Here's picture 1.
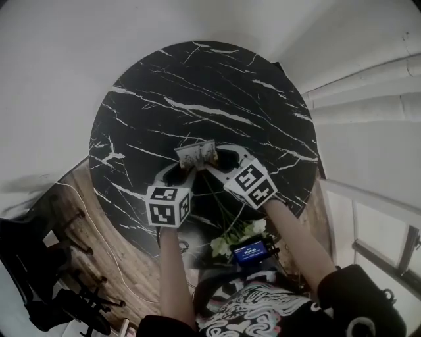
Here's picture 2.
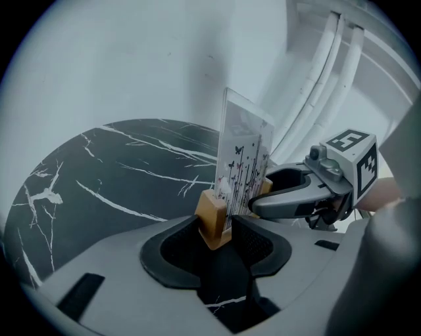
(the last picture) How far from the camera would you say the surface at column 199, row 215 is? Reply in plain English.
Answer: In camera coordinates, the surface at column 199, row 215 has a depth of 106 mm.
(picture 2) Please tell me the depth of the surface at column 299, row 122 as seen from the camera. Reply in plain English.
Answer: The surface at column 299, row 122 sits 431 mm from the camera.
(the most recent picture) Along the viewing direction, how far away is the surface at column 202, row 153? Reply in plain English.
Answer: The surface at column 202, row 153 appears at a camera distance of 246 mm.
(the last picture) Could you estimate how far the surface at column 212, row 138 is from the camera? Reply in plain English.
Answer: The camera is separated from the surface at column 212, row 138 by 349 mm.
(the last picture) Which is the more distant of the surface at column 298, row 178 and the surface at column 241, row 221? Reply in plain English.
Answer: Of the pair the surface at column 298, row 178 and the surface at column 241, row 221, the one farther out is the surface at column 298, row 178.
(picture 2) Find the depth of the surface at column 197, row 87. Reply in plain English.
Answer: The distance from the camera to the surface at column 197, row 87 comes out to 331 mm.
